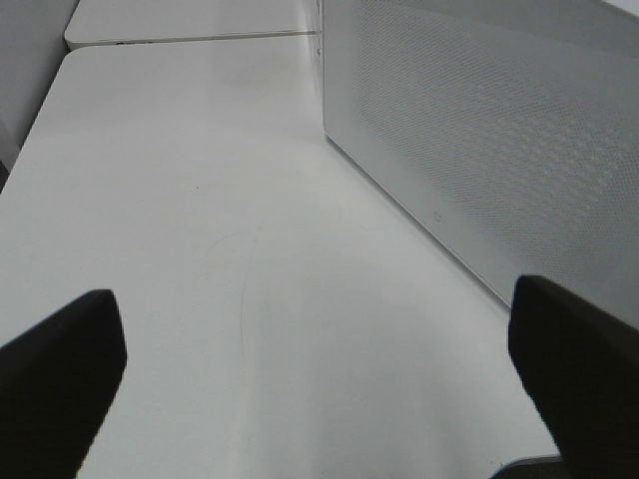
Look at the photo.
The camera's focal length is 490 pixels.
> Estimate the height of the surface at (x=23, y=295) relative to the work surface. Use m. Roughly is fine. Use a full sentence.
Relative to the work surface, the height of the surface at (x=23, y=295) is 0.00 m.
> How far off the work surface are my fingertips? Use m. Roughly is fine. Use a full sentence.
The fingertips are 0.24 m off the work surface.
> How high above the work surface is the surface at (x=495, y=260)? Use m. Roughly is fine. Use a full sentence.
Measured up from the work surface, the surface at (x=495, y=260) is at 0.04 m.
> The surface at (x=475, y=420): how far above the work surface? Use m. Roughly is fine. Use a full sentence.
Measured up from the work surface, the surface at (x=475, y=420) is at 0.00 m.
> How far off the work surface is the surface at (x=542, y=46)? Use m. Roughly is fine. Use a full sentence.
Relative to the work surface, the height of the surface at (x=542, y=46) is 0.21 m.
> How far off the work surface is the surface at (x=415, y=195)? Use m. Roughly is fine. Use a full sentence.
Measured up from the work surface, the surface at (x=415, y=195) is at 0.03 m.
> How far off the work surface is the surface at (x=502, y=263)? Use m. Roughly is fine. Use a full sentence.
Measured up from the work surface, the surface at (x=502, y=263) is at 0.04 m.
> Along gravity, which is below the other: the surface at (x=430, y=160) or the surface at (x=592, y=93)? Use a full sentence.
Of the surface at (x=430, y=160) and the surface at (x=592, y=93), the surface at (x=430, y=160) is lower.
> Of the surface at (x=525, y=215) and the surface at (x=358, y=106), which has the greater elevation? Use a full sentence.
Of the surface at (x=525, y=215) and the surface at (x=358, y=106), the surface at (x=525, y=215) is higher.
